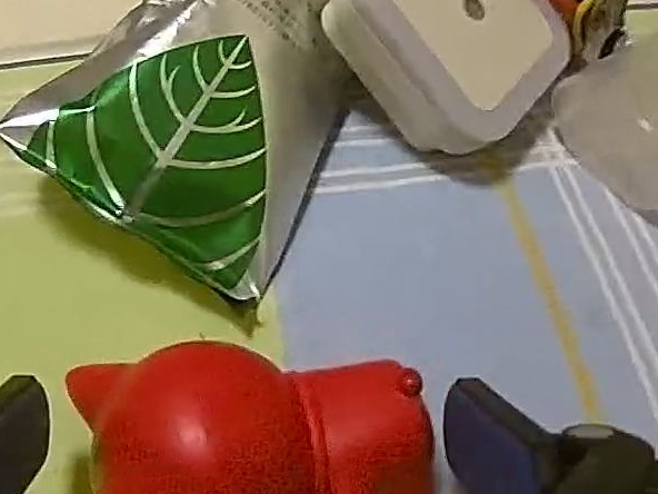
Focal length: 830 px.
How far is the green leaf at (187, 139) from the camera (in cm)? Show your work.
Actual span ≈ 5.8 cm
Edge pixels: (123, 226), (252, 54)
Apparent span = √((252 - 123)² + (226 - 54)²) = 215 px
Depth = focal length · actual span / apparent span = 830 · 5.8 / 215 = 22.4 cm
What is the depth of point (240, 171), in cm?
21.5
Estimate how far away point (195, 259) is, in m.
0.207
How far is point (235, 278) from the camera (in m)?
0.207
